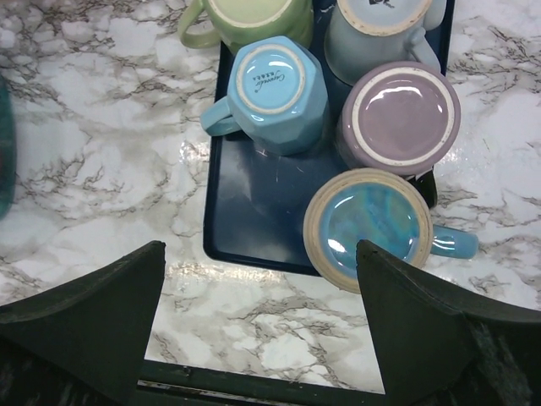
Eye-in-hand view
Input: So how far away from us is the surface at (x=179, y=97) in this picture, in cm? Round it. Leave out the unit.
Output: 35
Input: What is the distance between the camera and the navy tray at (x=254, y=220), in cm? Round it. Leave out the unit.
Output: 34
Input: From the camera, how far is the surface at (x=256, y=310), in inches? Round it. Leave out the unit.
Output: 14
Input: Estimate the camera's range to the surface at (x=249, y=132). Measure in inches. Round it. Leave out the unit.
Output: 10
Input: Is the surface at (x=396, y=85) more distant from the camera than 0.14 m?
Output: yep
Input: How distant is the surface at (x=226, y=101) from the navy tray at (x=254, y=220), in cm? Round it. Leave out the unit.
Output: 13
